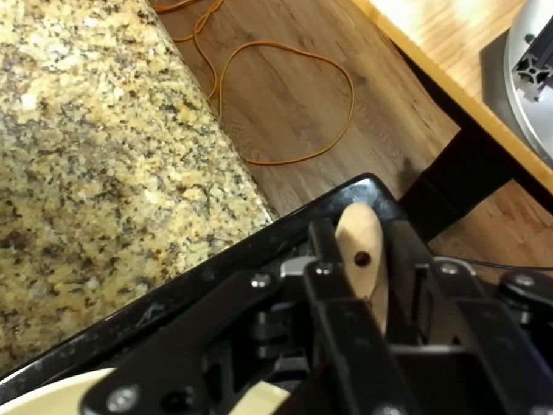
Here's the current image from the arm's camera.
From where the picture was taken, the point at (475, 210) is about 1318 millimeters away.
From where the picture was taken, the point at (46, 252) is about 342 millimeters away.
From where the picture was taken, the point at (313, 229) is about 165 millimeters away.
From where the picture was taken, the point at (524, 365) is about 82 millimeters away.
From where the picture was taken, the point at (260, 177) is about 1298 millimeters away.
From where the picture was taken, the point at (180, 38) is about 1440 millimeters away.
